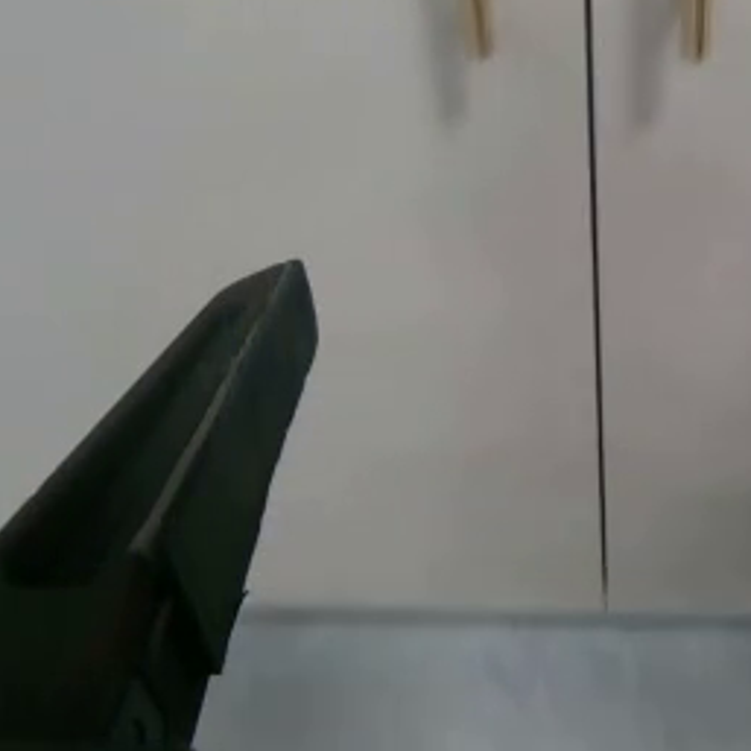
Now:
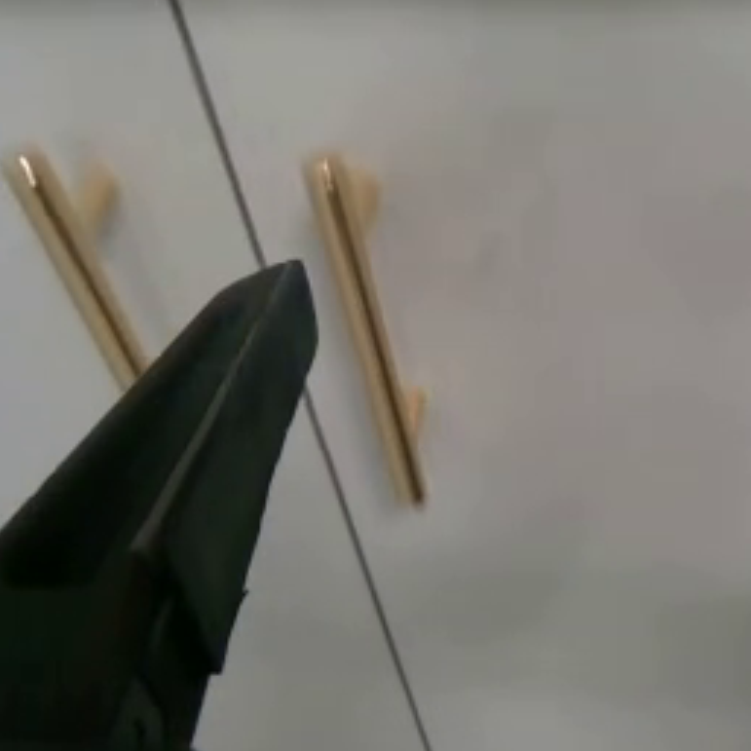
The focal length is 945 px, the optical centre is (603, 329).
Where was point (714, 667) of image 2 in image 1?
out of view
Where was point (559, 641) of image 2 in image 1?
out of view
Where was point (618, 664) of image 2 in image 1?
out of view
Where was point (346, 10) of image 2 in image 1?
out of view
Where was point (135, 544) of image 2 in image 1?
on the gripper
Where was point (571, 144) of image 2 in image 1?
out of view
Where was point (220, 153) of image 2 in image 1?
out of view
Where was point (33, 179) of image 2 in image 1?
out of view
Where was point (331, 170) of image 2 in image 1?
out of view
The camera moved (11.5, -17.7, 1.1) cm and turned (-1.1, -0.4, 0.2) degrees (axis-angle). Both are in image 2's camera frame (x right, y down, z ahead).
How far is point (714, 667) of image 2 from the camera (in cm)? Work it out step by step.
Same point in image 1: out of view, so can't triangulate
Depth: about 46.6 cm
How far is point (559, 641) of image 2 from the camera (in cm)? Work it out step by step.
Same point in image 1: out of view, so can't triangulate
Depth: about 44.3 cm
